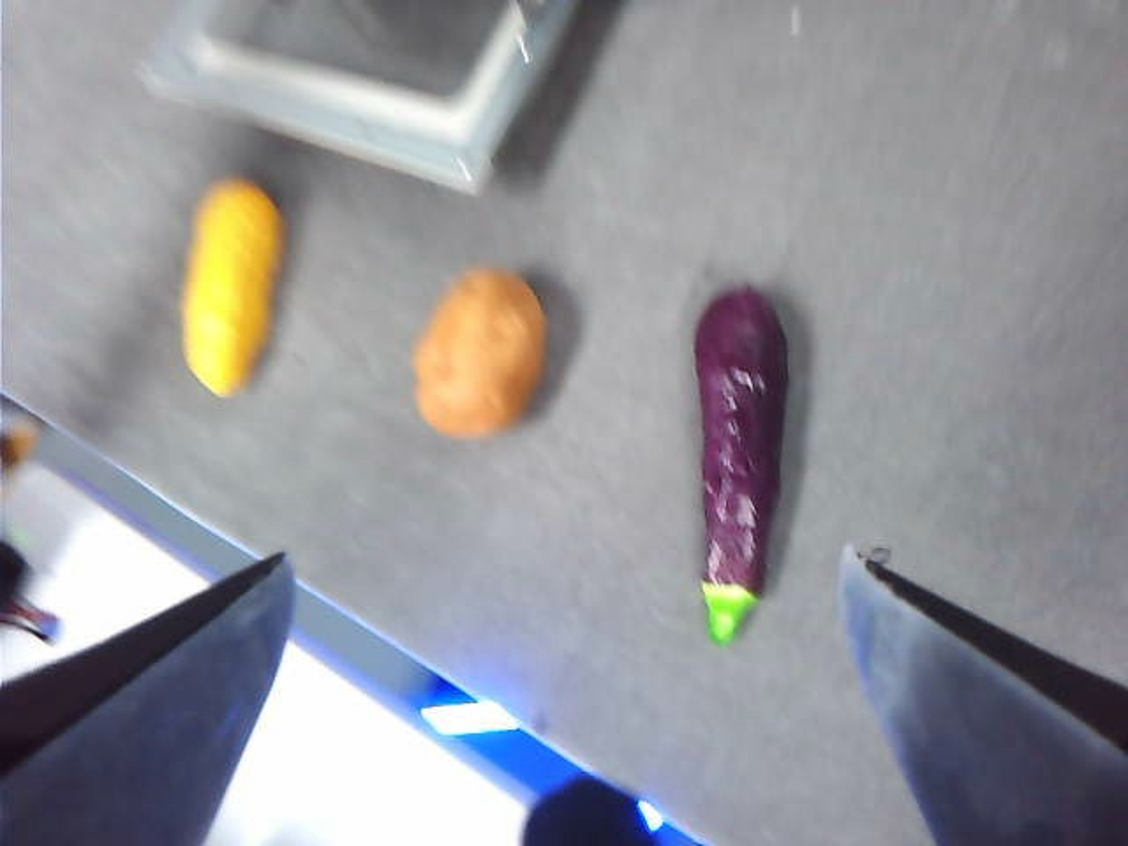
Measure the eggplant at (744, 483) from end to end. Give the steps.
Physical size ≈ 15.2 cm
Endpoints: (739, 288), (748, 612)
Size in pixels = √((748 − 739)² + (612 − 288)²) = 324 px
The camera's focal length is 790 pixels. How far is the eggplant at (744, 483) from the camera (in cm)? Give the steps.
Distance = focal length × physical size / size in pixels = 790 × 15.2 / 324 = 37.1 cm
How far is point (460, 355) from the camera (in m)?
0.396
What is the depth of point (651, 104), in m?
0.455
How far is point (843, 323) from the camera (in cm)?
39.3
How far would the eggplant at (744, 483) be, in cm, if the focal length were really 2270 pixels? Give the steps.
Distance = focal length × physical size / size in pixels = 2270 × 15.2 / 324 = 106.5 cm
